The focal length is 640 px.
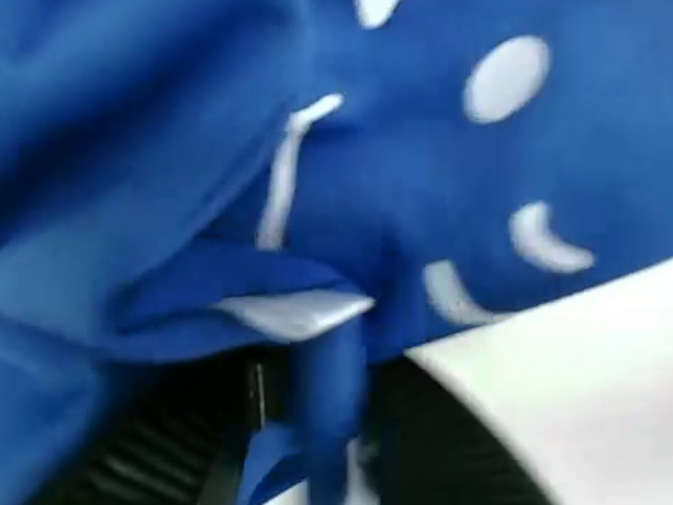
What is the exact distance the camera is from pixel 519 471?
9.1 centimetres

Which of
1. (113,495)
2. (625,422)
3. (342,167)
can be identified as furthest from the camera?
(625,422)

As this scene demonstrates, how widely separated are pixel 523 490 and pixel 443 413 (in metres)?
0.020

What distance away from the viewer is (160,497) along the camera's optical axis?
0.280 feet

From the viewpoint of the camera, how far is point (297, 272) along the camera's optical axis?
12.1 centimetres

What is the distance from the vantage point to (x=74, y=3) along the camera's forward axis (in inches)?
3.62

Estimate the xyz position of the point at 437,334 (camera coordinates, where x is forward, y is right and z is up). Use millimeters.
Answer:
(134, 21, -17)

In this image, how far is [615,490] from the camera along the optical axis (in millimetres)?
170

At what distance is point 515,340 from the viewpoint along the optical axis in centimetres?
13.9

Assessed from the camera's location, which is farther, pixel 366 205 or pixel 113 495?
pixel 366 205

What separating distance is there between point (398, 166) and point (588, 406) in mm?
79

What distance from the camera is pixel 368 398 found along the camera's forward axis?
0.114 metres

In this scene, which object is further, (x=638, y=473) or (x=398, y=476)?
(x=638, y=473)

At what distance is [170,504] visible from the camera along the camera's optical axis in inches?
3.31

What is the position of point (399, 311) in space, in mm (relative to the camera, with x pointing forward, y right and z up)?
(130, 13, -12)

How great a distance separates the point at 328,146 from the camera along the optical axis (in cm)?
11.5

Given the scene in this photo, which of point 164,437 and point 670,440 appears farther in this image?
point 670,440

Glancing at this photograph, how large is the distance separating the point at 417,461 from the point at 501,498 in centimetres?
1.3

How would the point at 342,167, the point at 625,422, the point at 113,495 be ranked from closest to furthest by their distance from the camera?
the point at 113,495
the point at 342,167
the point at 625,422

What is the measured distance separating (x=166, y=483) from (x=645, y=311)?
10.3 cm

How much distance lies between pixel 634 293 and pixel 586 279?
0.040ft

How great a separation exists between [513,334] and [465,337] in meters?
0.010

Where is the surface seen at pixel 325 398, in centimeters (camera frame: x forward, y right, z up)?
(11.5, -0.2, -2.6)
